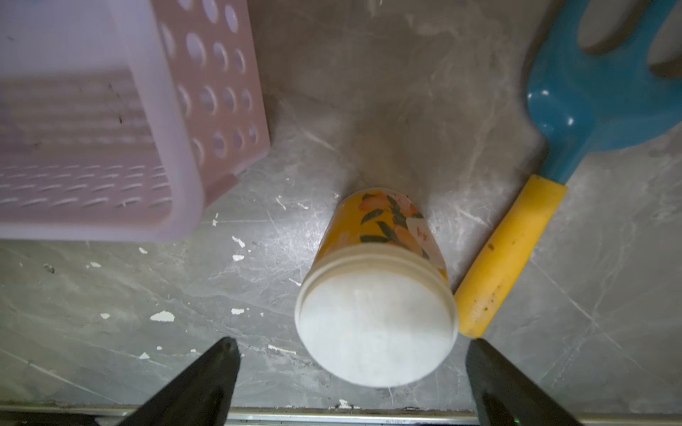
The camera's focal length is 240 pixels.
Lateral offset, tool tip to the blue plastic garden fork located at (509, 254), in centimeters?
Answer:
9.2 right
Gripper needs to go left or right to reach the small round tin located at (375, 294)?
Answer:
right
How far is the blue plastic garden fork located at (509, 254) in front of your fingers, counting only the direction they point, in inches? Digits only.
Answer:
2.1
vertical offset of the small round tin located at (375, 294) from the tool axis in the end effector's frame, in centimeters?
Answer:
2.2 up
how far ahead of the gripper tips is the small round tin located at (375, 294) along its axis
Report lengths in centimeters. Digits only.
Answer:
0.6
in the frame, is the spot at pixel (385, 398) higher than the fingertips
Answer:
no
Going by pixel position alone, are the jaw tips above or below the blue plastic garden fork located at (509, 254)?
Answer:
below
